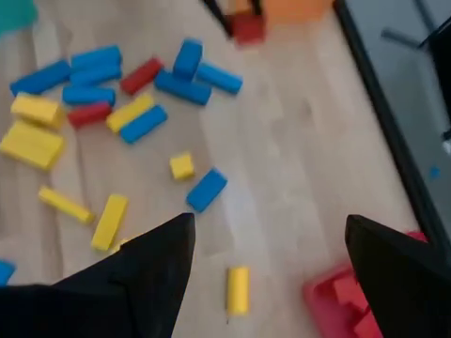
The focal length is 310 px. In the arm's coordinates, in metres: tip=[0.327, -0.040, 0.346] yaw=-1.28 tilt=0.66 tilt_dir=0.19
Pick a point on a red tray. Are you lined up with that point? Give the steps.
Red tray: pixel (325, 306)
Where the gripper would land, going straight down: (233, 252)
Error right in the image ≈ 0.133 m
Error up in the image ≈ -0.075 m
Image right, in the arm's axes = (cos(yaw), sin(yaw)) = (cos(-1.28), sin(-1.28)) = (0.287, -0.958)
Image up, in the arm's axes = (-sin(yaw), cos(yaw)) = (0.958, 0.287)
Move = error right × image right + error up × image up = 0.133 × (0.287, -0.958) + (-0.075) × (0.958, 0.287) = (-0.034, -0.149) m
Target = tip + move = (0.327, -0.040) + (-0.034, -0.149) = (0.293, -0.189) m
Length of the move = √((-0.034)² + (-0.149)²) = 0.153 m
Lined up (within 0.02 m)? 0.153 ≥ 0.02, so no
